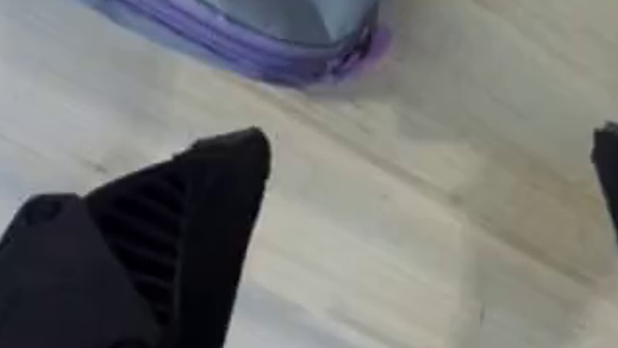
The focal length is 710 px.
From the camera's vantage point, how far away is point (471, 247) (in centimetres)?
34.6

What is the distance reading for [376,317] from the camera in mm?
378

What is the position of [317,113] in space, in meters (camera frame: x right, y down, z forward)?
(0.004, -0.027, 0.320)

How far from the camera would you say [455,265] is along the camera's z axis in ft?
1.158

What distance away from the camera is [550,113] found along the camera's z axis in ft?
0.988

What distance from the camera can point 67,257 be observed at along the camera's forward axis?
0.138m

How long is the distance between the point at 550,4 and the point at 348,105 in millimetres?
98

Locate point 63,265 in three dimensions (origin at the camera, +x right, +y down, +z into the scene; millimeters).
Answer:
(-42, 15, 136)

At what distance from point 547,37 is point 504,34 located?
0.018 metres

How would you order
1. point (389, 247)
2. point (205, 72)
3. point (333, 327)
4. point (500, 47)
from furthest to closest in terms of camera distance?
point (333, 327) → point (389, 247) → point (205, 72) → point (500, 47)

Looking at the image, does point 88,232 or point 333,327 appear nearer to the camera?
point 88,232

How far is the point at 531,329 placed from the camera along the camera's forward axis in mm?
367

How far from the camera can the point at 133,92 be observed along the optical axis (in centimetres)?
32.9

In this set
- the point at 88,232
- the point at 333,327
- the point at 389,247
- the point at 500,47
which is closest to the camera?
the point at 88,232

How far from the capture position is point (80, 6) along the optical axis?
0.311m

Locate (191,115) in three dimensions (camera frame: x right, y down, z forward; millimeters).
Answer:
(-52, -27, 331)

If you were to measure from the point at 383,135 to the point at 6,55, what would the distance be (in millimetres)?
166

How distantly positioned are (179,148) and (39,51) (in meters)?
0.072

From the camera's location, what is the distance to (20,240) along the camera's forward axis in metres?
0.143

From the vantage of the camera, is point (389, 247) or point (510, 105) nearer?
point (510, 105)

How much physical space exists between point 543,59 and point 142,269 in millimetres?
206

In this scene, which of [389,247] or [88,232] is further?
[389,247]

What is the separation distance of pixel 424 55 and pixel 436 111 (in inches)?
1.08
